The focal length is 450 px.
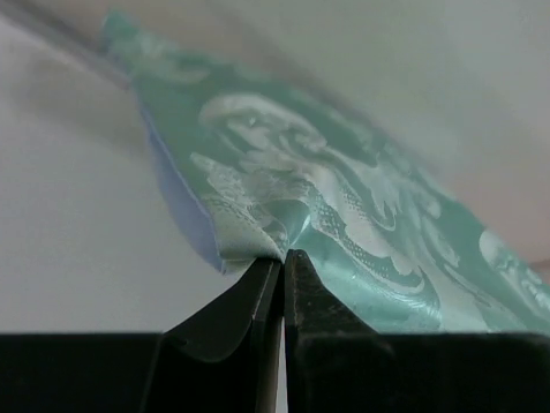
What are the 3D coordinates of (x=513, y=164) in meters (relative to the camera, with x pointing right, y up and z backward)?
(0.334, 0.059, -0.610)

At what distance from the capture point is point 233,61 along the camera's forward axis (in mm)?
504

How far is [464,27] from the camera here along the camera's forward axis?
0.426 meters

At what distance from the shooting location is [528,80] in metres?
0.474

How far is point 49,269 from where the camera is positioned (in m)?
0.417

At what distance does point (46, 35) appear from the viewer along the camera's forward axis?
484 mm

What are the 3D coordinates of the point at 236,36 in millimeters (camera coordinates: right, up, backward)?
(-39, 177, -472)

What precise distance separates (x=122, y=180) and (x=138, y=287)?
0.116 metres

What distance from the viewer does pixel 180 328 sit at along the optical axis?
0.083 meters

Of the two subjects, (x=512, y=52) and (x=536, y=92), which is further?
(x=536, y=92)

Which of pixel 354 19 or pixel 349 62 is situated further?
pixel 349 62

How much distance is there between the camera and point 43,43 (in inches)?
18.89

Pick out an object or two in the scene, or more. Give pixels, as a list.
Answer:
- cloth (367, 224)

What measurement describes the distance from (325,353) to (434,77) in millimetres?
511

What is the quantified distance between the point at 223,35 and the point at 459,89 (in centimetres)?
26.8

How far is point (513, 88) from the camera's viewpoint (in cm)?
48.7

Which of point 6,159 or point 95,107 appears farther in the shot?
point 95,107

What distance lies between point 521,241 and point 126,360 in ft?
3.021
